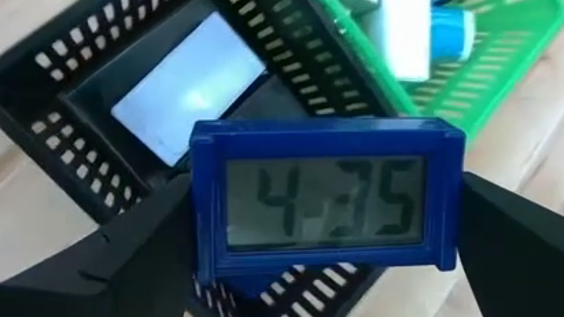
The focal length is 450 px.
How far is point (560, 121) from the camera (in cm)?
31.5
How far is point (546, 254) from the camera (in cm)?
7.0
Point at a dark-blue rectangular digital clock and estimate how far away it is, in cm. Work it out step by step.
Pixel: (323, 191)
Edge pixels: (193, 202), (458, 195)
Apparent size = sqrt((458 - 193)^2 + (202 - 195)^2) = 265 px
Actual size: about 5.8 cm
Distance = focal length * actual size / apparent size = 450 * 5.8 / 265 = 9.8 cm
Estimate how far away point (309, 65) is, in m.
0.199
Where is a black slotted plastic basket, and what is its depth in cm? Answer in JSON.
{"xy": [48, 87], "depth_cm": 17.1}
